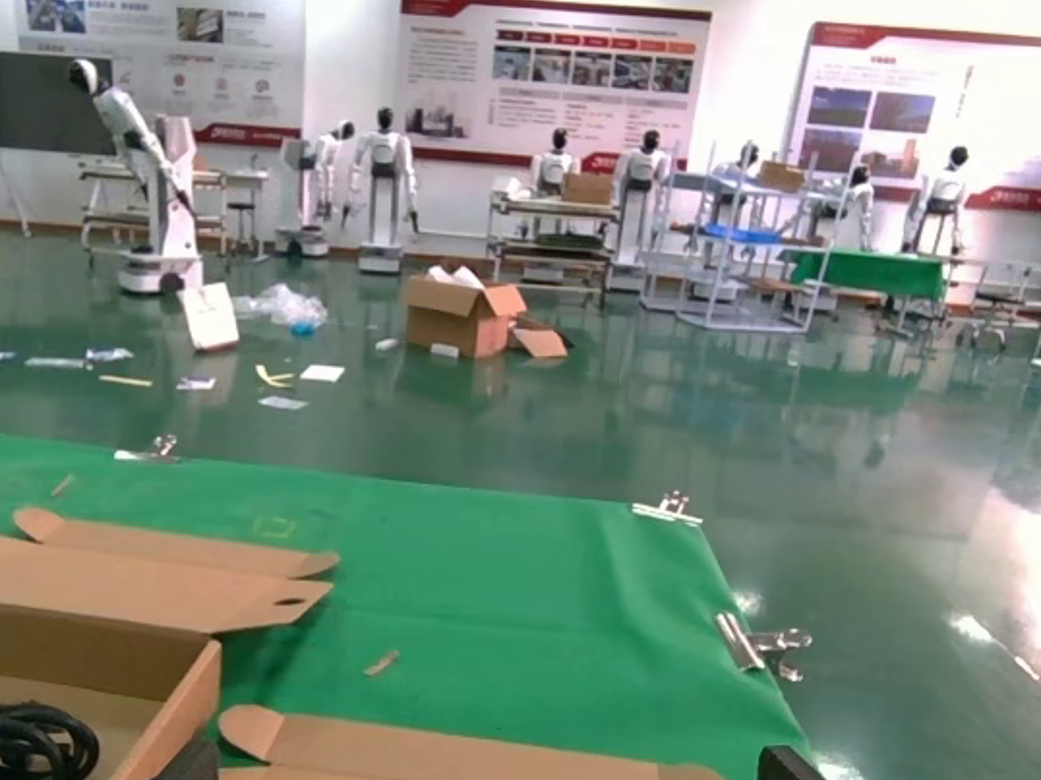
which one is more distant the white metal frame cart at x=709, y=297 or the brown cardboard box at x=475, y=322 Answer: The white metal frame cart.
